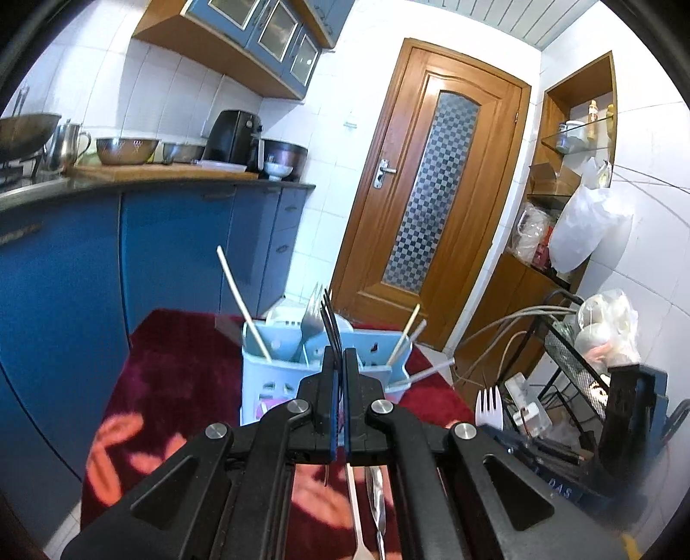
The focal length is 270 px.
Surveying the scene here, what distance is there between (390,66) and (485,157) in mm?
812

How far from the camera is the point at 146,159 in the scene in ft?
1.723

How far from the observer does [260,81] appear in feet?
3.432

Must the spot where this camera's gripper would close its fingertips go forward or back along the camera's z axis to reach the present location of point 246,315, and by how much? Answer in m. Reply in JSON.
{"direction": "forward", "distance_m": 0.128}

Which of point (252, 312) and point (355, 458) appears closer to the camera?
point (355, 458)

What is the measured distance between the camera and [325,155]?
4.813 ft

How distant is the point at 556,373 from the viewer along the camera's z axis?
0.540m

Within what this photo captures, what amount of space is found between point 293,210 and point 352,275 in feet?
1.820

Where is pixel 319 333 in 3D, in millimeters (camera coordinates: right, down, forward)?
(-27, 51, 290)

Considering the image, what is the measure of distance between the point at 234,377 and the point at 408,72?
5.751ft

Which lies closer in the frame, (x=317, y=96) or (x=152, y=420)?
(x=152, y=420)

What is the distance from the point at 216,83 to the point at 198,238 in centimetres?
95.5

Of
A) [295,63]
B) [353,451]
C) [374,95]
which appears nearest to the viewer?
[353,451]

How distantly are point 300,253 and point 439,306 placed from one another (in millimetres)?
963

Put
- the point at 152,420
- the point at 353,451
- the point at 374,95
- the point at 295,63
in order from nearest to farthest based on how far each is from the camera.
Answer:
1. the point at 353,451
2. the point at 152,420
3. the point at 295,63
4. the point at 374,95

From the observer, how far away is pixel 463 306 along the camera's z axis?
158.8 cm

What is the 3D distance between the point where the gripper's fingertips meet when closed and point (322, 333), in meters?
0.163

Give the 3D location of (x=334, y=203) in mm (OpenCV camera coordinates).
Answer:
(-55, -512, 1558)

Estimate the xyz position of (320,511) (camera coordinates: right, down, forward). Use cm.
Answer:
(-2.4, 23.1, 20.0)

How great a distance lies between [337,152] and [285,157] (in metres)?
0.343

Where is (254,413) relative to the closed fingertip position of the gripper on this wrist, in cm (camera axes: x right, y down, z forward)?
(-9.3, 9.7, 11.3)

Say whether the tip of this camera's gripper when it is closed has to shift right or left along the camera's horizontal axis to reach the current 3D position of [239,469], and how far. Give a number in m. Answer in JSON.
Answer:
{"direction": "left", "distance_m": 0.031}

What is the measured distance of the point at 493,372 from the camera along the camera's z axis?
103.9 centimetres

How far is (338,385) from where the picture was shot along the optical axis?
101mm

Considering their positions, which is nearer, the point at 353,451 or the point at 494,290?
the point at 353,451

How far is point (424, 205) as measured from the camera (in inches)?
57.61

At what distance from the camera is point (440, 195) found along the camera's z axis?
1.425 m
